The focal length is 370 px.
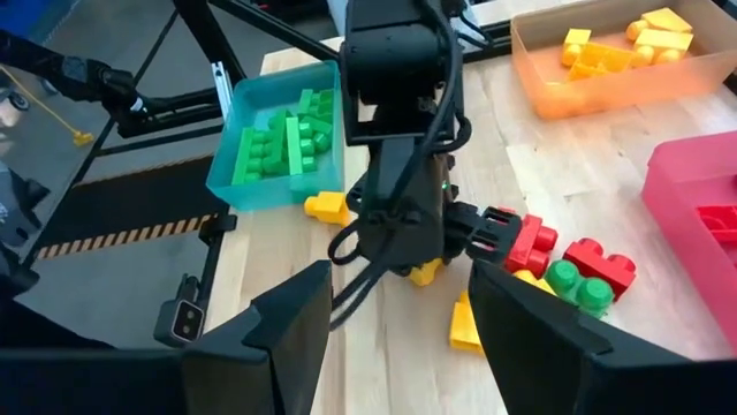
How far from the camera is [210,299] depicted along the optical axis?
48.8 centimetres

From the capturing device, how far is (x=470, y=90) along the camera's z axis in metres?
0.608

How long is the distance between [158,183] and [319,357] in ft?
7.309

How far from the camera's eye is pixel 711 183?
16.47 inches

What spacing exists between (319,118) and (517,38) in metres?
0.327

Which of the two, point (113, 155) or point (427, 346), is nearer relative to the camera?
point (427, 346)

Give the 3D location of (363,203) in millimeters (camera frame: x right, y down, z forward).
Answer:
(-4, -4, 243)

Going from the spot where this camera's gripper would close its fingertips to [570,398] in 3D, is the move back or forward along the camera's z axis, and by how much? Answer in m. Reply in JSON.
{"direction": "back", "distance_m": 0.047}

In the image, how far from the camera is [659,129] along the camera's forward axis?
1.583 feet

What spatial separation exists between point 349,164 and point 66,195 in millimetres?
2326

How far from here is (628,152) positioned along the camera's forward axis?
47.3 cm

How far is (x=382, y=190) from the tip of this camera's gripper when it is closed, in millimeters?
126

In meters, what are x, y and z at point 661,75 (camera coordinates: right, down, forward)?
(0.373, -0.172, 0.472)

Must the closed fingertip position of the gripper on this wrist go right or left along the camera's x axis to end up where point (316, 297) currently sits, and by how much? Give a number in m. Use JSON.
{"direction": "left", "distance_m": 0.022}

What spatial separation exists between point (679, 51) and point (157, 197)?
2.102 metres

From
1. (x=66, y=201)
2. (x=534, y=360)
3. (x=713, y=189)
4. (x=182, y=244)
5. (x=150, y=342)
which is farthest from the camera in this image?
(x=66, y=201)

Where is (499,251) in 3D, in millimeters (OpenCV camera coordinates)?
(110, 35, 318)

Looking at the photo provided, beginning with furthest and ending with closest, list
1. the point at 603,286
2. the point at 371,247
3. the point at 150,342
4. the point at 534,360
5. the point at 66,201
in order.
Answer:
the point at 66,201 → the point at 150,342 → the point at 603,286 → the point at 371,247 → the point at 534,360

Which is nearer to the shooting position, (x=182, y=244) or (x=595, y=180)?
(x=595, y=180)

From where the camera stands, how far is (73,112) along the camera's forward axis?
8.913ft

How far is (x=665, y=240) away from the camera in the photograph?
0.400 meters

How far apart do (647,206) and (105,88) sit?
0.860 metres

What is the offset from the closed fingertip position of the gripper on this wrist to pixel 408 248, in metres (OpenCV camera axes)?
(0.015, 0.007, 0.144)

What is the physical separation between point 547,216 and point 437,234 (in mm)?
266

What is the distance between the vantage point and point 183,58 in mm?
2777

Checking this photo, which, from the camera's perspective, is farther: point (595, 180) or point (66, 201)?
point (66, 201)

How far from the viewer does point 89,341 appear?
1.023 meters
